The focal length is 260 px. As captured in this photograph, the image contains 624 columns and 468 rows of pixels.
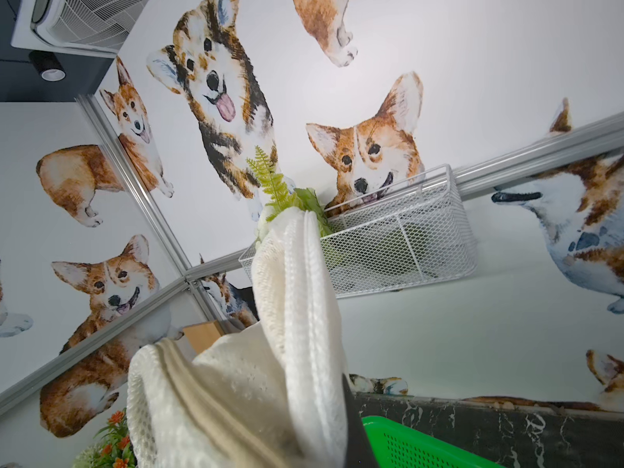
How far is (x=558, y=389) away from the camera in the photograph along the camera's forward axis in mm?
446

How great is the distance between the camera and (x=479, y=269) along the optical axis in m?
0.440

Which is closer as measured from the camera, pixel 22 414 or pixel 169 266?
pixel 22 414

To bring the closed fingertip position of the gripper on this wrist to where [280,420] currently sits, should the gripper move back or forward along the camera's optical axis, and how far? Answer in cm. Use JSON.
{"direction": "back", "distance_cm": 1.8}

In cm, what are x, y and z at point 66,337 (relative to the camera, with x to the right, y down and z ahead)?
(-53.9, 21.4, 60.3)

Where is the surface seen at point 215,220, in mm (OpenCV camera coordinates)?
(-250, -33, 701)

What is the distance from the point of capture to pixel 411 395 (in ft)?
1.994

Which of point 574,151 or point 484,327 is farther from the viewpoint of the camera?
point 484,327

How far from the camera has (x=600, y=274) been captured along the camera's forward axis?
1.190ft

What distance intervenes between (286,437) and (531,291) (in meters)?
0.507

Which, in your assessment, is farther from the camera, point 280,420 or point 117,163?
point 117,163

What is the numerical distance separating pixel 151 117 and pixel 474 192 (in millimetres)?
737

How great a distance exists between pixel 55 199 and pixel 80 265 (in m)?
0.155

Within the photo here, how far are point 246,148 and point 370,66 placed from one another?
0.294 m

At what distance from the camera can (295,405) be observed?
0.074 m

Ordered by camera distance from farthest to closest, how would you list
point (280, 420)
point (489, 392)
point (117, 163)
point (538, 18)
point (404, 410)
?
point (117, 163) > point (404, 410) > point (489, 392) > point (538, 18) > point (280, 420)

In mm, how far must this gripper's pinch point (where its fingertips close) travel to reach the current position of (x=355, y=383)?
688

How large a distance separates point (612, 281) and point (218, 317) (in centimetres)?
91.9

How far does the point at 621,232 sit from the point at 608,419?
0.291 metres

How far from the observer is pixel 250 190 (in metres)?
0.608

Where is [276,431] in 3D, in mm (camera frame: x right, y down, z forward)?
(-10, 54, 77)

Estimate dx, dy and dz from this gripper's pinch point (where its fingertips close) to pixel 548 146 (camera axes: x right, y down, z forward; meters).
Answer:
(0.305, -0.159, 0.233)

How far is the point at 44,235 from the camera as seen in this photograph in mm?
617

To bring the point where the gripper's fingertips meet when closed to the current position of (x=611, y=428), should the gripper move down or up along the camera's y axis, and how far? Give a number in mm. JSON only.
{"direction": "down", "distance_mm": 231}

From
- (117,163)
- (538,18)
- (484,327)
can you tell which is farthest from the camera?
(117,163)

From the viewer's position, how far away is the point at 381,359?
618 millimetres

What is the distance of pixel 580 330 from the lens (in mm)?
399
